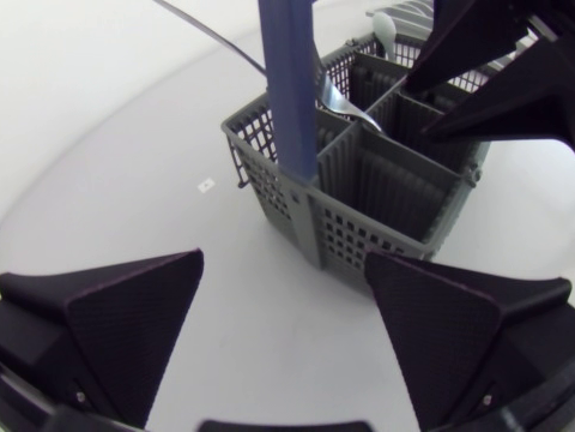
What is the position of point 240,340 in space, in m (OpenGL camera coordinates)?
(-0.039, -0.103, -0.207)

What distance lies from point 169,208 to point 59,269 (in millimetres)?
201

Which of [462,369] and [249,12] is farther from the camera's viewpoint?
[249,12]

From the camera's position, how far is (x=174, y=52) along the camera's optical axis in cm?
49.5

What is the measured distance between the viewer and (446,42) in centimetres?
9.4

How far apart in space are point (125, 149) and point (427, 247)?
451 millimetres

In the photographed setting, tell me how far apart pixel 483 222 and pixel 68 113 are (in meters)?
0.717

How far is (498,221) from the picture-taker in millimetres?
216

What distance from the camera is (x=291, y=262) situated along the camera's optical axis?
238 mm

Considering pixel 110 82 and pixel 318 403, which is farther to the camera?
pixel 110 82

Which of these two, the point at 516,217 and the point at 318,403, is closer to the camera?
the point at 318,403

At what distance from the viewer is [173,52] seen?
1.621 ft

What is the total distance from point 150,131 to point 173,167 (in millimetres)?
126

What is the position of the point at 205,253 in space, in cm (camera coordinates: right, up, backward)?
(-8.0, -3.8, -25.6)

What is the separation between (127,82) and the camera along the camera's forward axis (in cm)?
46.4

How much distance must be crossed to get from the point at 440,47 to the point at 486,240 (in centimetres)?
19.4

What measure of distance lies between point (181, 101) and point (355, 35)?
39.3cm

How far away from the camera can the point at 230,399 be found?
0.179 m

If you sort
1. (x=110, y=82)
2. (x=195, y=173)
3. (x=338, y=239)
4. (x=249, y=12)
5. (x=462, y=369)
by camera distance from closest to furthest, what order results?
(x=462, y=369) < (x=338, y=239) < (x=195, y=173) < (x=110, y=82) < (x=249, y=12)

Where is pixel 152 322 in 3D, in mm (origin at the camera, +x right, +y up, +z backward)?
(-39, -32, -68)

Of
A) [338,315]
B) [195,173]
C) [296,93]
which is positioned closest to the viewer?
[296,93]

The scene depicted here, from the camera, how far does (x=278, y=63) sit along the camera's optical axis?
0.087 m

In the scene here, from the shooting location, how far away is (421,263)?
75mm
